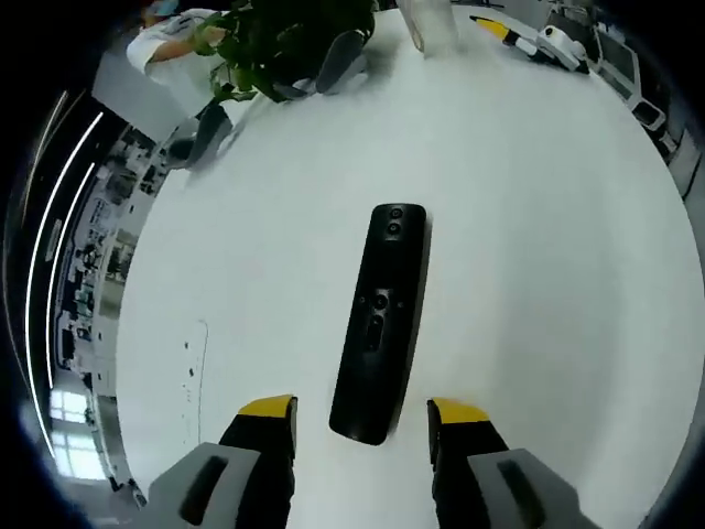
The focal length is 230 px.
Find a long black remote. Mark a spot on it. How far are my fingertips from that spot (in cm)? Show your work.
Where the fingertips would meet: pixel (360, 372), depth ≈ 12.4 cm
Long black remote: pixel (372, 374), depth ≈ 12.5 cm
Forward = object depth - fingertip depth = 12.5 - 12.4 = 0.1 cm
Right of the fingertips ≈ 0.7 cm
Down from the fingertips ≈ 0.1 cm
Total distance = √(forward² + right² + down²) = √(0.1² + 0.7² + 0.1²) = 0.7 cm
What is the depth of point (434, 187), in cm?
16.1
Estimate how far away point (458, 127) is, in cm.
16.9
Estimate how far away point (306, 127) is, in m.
0.24
